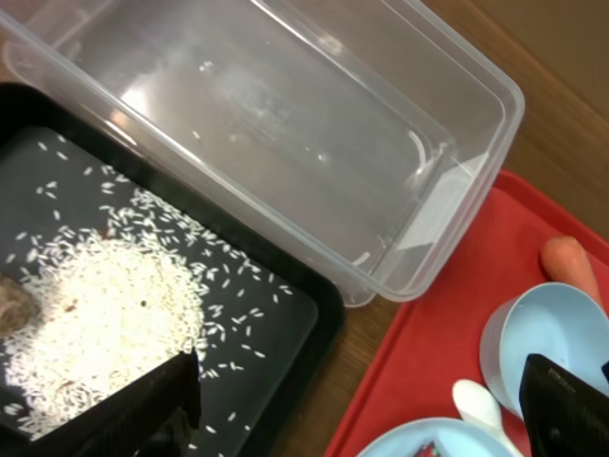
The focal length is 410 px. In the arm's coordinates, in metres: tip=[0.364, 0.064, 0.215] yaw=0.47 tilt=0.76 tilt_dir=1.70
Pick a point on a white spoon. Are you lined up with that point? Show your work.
White spoon: pixel (477, 405)
Spot straight below the gripper: (269, 346)
Offset right in the picture ≈ 0.169 m
Offset up in the picture ≈ -0.045 m
Picture right, in the arm's axes = (cos(yaw), sin(yaw)) = (cos(0.47), sin(0.47)) = (0.892, 0.453)
Picture up, in the arm's axes = (-sin(yaw), cos(yaw)) = (-0.453, 0.892)
Move = offset right · picture right + offset up · picture up = 0.169 · (0.892, 0.453) + (-0.045) · (-0.453, 0.892) = (0.171, 0.036) m
Target = tip + move = (0.364, 0.064) + (0.171, 0.036) = (0.535, 0.100) m
Length of the move = √(0.171² + 0.036²) = 0.175 m
Lined up (within 0.02 m)? 0.175 ≥ 0.02, so no
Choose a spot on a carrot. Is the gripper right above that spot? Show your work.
Carrot: pixel (563, 258)
Spot straight below the gripper: (269, 346)
Offset right in the picture ≈ 0.246 m
Offset up in the picture ≈ 0.077 m
Picture right, in the arm's axes = (cos(yaw), sin(yaw)) = (cos(0.47), sin(0.47)) = (0.892, 0.453)
Picture up, in the arm's axes = (-sin(yaw), cos(yaw)) = (-0.453, 0.892)
Move = offset right · picture right + offset up · picture up = 0.246 · (0.892, 0.453) + 0.077 · (-0.453, 0.892) = (0.185, 0.180) m
Target = tip + move = (0.364, 0.064) + (0.185, 0.180) = (0.549, 0.244) m
Length of the move = √(0.185² + 0.180²) = 0.258 m
Lined up (within 0.02 m)? 0.258 ≥ 0.02, so no
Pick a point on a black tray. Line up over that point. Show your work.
Black tray: pixel (12, 121)
Spot straight below the gripper: (269, 346)
Offset right in the picture ≈ -0.181 m
Offset up in the picture ≈ 0.145 m
Picture right, in the arm's axes = (cos(yaw), sin(yaw)) = (cos(0.47), sin(0.47)) = (0.892, 0.453)
Picture up, in the arm's axes = (-sin(yaw), cos(yaw)) = (-0.453, 0.892)
Move = offset right · picture right + offset up · picture up = -0.181 · (0.892, 0.453) + 0.145 · (-0.453, 0.892) = (-0.227, 0.047) m
Target = tip + move = (0.364, 0.064) + (-0.227, 0.047) = (0.137, 0.111) m
Length of the move = √((-0.227)² + 0.047²) = 0.232 m
Lined up before moving (within 0.02 m)? 0.232 ≥ 0.02, so no
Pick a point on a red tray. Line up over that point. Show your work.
Red tray: pixel (426, 357)
Spot straight below the gripper: (269, 346)
Offset right in the picture ≈ 0.127 m
Offset up in the picture ≈ -0.008 m
Picture right, in the arm's axes = (cos(yaw), sin(yaw)) = (cos(0.47), sin(0.47)) = (0.892, 0.453)
Picture up, in the arm's axes = (-sin(yaw), cos(yaw)) = (-0.453, 0.892)
Move = offset right · picture right + offset up · picture up = 0.127 · (0.892, 0.453) + (-0.008) · (-0.453, 0.892) = (0.117, 0.050) m
Target = tip + move = (0.364, 0.064) + (0.117, 0.050) = (0.481, 0.114) m
Length of the move = √(0.117² + 0.050²) = 0.127 m
Lined up before moving (within 0.02 m)? 0.127 ≥ 0.02, so no
